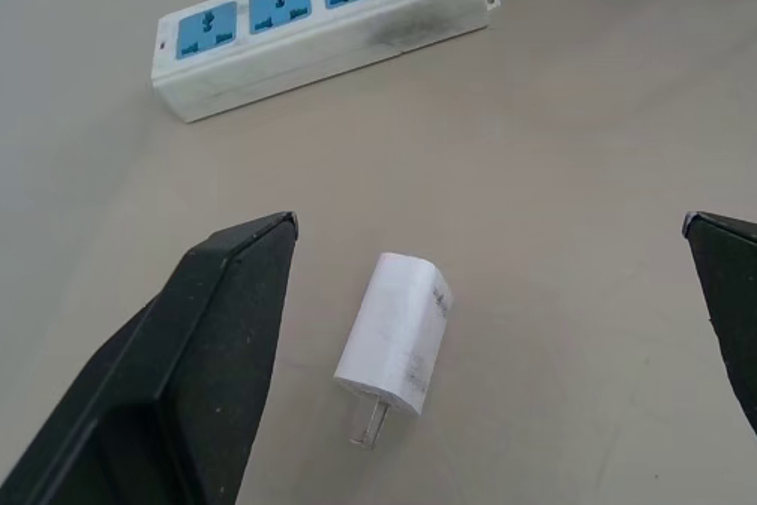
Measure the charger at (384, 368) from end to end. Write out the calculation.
Real span ≈ 7.1 cm
Edge pixels: (361, 447), (418, 257)
Span in the image = √((418 - 361)² + (447 - 257)²) = 198 px
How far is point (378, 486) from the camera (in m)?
0.199
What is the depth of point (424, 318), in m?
0.198
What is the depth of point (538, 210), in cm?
23.9
